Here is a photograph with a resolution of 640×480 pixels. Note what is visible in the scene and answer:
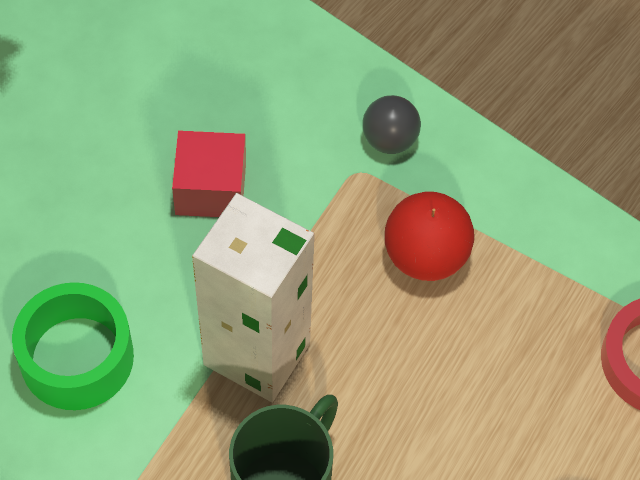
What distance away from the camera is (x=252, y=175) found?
143.2cm

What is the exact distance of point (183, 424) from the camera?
1.311 metres

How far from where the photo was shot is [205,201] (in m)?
1.385

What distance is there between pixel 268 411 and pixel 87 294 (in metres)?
0.208

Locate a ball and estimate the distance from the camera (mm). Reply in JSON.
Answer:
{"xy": [391, 124], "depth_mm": 1403}

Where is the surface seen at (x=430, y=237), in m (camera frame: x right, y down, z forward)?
(0.095, -0.002, 1.324)

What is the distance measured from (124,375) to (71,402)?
50mm

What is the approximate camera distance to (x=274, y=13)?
1.521 meters

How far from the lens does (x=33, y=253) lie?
1387 mm

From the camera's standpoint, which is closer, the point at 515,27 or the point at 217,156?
the point at 217,156

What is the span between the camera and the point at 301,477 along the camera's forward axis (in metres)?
1.287

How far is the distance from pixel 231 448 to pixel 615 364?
0.349m

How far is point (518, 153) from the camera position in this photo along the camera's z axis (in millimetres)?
1450

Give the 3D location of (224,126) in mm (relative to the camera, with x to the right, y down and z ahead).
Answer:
(-90, -107, 1457)

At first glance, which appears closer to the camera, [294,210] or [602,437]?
[602,437]

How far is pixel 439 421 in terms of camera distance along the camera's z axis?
1318mm

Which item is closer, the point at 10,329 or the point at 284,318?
the point at 284,318

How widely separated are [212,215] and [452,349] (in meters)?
0.251

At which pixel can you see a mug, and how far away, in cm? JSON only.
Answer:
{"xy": [284, 443], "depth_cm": 127.7}
